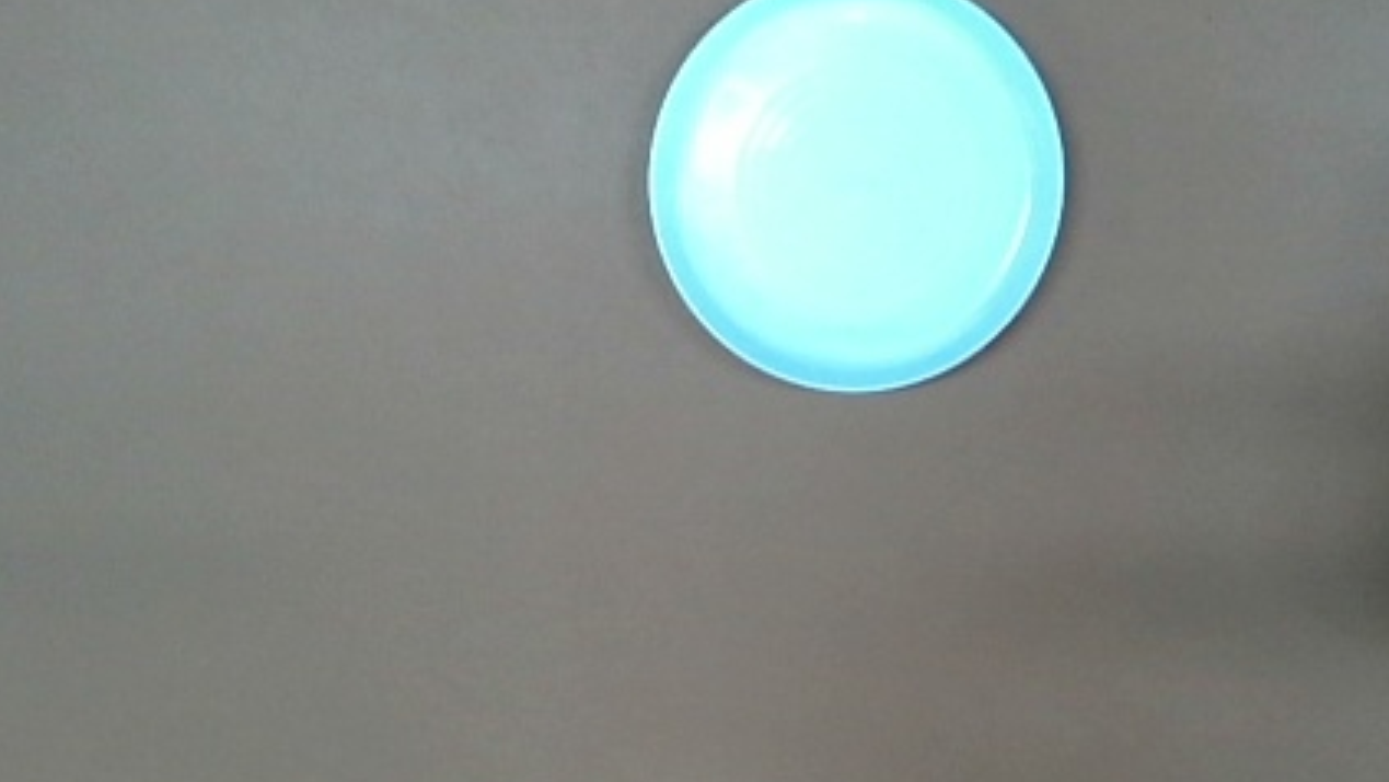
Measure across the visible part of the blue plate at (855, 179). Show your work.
True span ≈ 18.3 cm
Opposite edges: (651, 179), (1062, 179)
Span in the image = 1062 − 651 = 411 px
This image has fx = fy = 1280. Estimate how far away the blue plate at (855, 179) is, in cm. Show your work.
Depth = focal length × true span / span in the image = 1280 × 18.3 / 411 = 57.0 cm
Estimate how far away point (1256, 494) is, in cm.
59.6
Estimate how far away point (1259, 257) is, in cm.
57.6
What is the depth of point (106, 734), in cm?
65.9
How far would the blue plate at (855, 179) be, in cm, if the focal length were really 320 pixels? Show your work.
Depth = focal length × true span / span in the image = 320 × 18.3 / 411 = 14.2 cm
